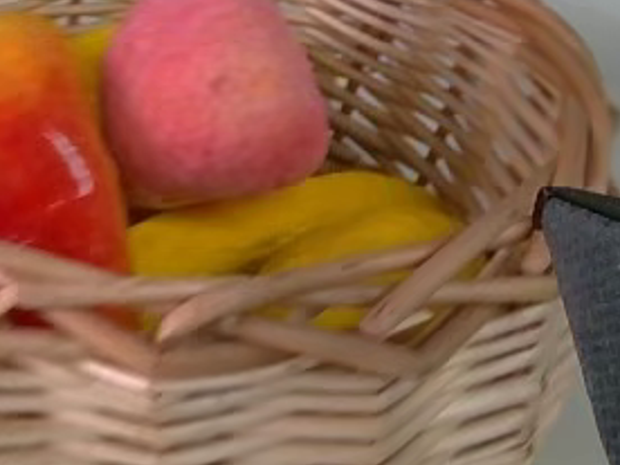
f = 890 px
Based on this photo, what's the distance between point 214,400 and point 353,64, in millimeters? 171 millimeters
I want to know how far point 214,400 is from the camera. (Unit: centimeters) 14.5 centimeters
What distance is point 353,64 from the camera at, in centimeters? 29.2 centimeters
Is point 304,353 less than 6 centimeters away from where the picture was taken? no
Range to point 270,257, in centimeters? 23.2 centimeters
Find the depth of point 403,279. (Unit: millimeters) 146 millimeters
